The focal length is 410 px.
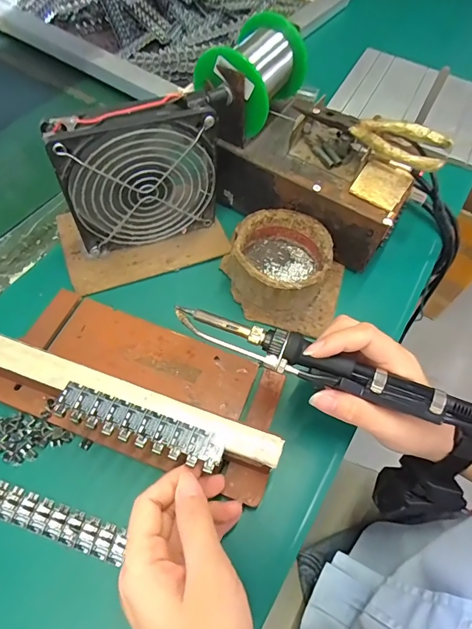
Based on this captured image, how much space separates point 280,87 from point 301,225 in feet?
0.424

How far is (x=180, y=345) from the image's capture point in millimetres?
325

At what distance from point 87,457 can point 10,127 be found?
0.395 metres

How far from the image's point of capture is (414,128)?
0.335m

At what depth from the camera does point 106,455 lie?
28.2cm

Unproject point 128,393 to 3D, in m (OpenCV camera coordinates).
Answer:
(-0.070, 0.052, 0.268)

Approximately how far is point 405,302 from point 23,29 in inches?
22.73

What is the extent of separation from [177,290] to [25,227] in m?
0.164

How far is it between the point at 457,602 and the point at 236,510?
0.127 metres

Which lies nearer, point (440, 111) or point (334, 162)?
point (334, 162)

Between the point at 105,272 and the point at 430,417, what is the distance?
0.909 ft

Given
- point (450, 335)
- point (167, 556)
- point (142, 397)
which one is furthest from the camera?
point (450, 335)

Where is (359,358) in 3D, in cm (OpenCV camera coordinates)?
(8.1, 2.9, 26.9)

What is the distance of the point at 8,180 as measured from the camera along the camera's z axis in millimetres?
415

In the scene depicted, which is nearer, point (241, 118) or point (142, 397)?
point (142, 397)

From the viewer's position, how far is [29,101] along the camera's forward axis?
1.623 feet

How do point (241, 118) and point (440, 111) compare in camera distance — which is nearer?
point (241, 118)

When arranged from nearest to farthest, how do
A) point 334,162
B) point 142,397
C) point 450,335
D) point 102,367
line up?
point 142,397 < point 102,367 < point 334,162 < point 450,335

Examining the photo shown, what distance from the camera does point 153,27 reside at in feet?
1.861

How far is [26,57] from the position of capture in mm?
529

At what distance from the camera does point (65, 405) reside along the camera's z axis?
10.16 inches

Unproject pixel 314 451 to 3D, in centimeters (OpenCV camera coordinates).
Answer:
(6.0, 10.5, 31.2)

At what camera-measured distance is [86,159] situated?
0.282 meters
